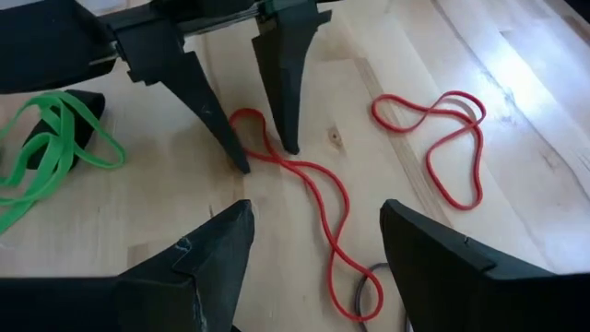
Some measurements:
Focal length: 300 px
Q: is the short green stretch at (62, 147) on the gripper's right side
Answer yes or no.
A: No.
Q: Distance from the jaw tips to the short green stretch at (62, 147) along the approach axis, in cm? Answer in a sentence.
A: Depth-wise, along the approach, the short green stretch at (62, 147) lies in front of the fingers by 5.2cm.
